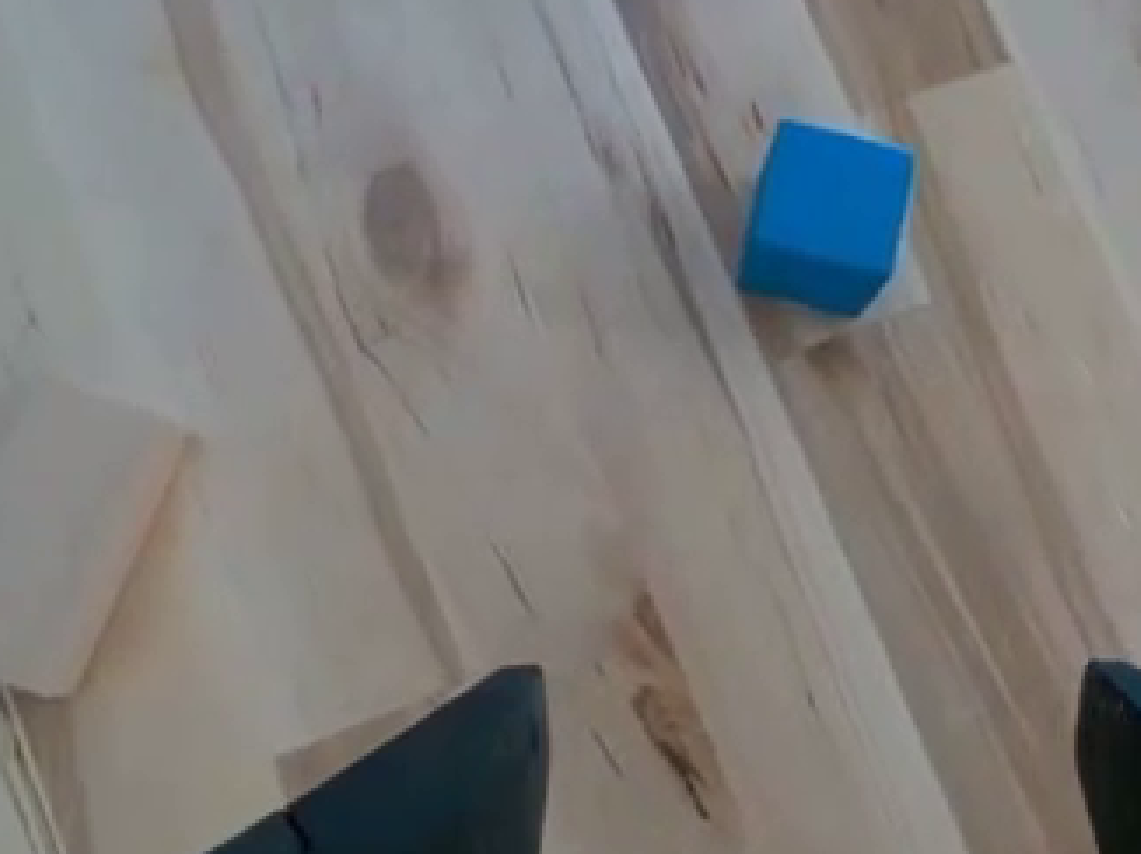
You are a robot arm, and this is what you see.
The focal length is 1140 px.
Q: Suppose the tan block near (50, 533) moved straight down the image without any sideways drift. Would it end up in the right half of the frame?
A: no
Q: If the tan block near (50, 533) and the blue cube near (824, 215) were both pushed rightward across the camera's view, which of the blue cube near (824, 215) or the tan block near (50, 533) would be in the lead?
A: the blue cube
